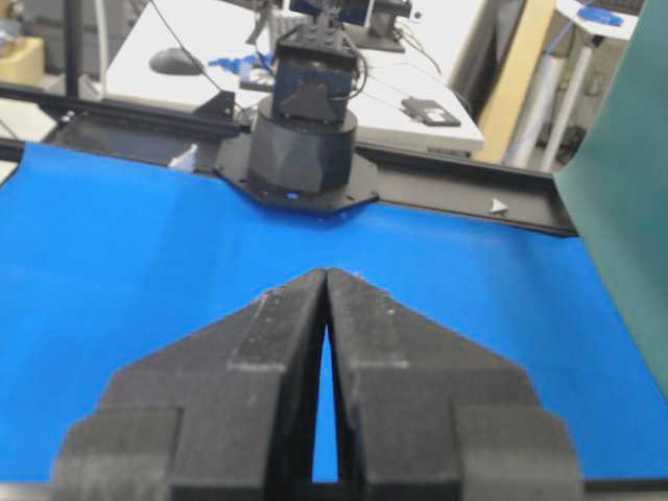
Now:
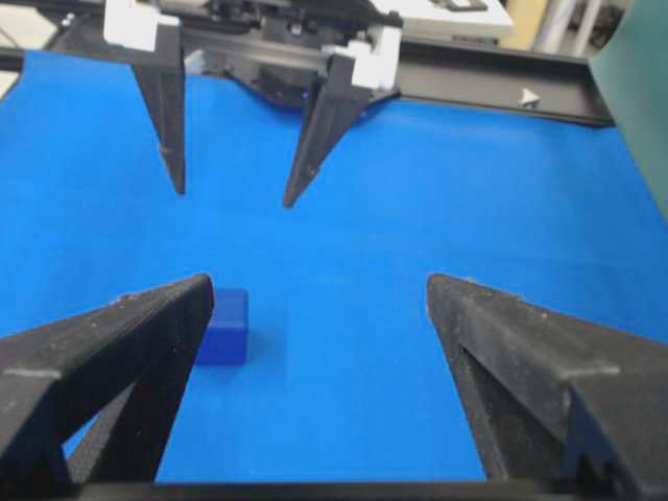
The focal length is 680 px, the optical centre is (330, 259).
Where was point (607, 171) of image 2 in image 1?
[571, 278]
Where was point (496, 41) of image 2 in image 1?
[468, 154]
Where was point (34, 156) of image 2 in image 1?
[28, 240]
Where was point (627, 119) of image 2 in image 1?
[589, 230]
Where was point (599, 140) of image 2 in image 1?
[563, 249]
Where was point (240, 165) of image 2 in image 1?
[225, 258]
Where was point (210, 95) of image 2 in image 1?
[199, 191]
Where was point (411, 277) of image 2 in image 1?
hidden
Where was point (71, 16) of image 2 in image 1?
[71, 113]
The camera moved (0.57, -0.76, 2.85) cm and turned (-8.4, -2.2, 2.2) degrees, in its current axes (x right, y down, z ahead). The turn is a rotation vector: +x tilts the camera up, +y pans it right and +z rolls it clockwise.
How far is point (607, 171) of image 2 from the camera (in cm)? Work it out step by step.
In image 1: (571, 278)
Lens distortion: small
Corrected for the turn = (571, 278) rotated by (8.4, 2.2, -2.2) degrees = (601, 167)
Disparity in x = 601 − 607 = -6 px, too small to triangulate
Estimated depth ≈ 73.0 cm
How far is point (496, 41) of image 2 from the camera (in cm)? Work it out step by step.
In image 1: (468, 154)
Lens distortion: small
Corrected for the turn = (468, 154) rotated by (8.4, 2.2, -2.2) degrees = (495, 41)
Disparity in x = 495 − 496 = -1 px, too small to triangulate
Estimated depth ≈ 120.9 cm
